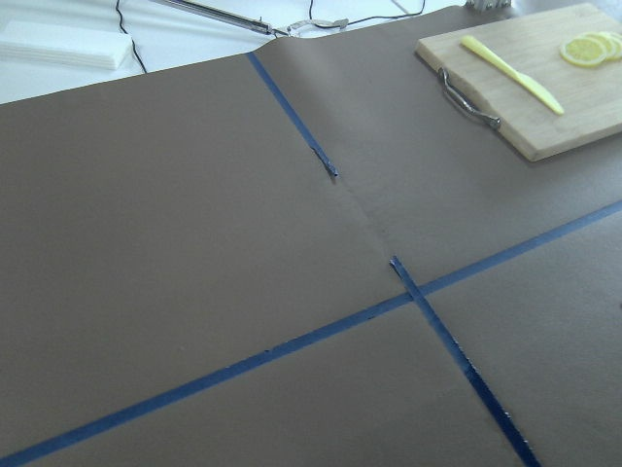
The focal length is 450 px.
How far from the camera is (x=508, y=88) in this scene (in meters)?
0.56

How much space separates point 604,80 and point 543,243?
0.30 meters

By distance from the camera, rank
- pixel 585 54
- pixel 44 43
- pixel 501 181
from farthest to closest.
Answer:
pixel 44 43 > pixel 585 54 > pixel 501 181

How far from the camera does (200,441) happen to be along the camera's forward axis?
0.31 meters

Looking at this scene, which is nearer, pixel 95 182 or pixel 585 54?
pixel 95 182

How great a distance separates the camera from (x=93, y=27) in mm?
804

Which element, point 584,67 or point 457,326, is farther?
point 584,67

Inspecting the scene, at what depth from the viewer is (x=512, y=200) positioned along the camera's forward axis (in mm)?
464

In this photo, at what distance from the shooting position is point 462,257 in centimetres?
41.6

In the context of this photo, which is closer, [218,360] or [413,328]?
[218,360]

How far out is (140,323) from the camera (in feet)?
1.17

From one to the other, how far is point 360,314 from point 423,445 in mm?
107

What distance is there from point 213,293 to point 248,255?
4.7 cm

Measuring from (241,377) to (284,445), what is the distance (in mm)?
58

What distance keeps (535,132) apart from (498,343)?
10.52 inches

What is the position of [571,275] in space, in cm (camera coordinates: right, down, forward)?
(23.7, 3.6, 41.1)

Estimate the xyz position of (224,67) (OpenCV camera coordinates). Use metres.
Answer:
(-0.111, -0.214, 0.576)

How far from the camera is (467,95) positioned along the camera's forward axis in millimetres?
557

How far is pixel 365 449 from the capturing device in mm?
312

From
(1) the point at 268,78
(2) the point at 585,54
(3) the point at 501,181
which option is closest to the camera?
(3) the point at 501,181

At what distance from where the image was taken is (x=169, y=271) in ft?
1.27

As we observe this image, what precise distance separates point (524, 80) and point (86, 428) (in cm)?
58.8

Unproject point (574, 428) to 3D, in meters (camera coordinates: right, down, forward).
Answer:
(0.192, 0.140, 0.328)
